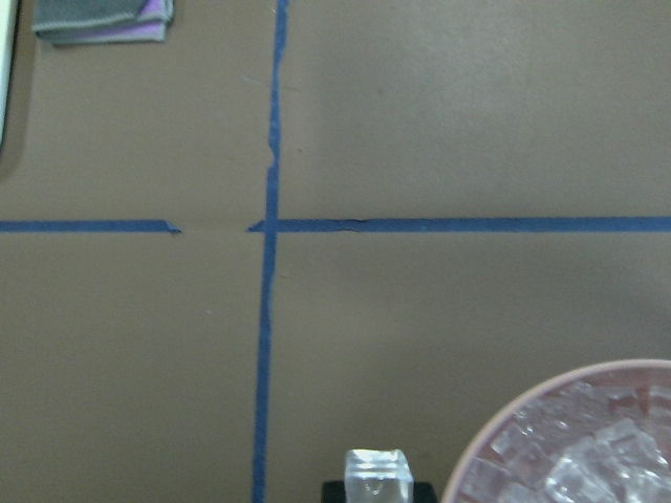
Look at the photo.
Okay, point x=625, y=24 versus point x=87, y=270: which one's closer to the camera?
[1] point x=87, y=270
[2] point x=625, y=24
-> [2] point x=625, y=24
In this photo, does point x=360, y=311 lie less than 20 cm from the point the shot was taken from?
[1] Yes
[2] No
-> [2] No
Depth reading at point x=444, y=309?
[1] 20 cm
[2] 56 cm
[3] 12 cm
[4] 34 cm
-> [4] 34 cm
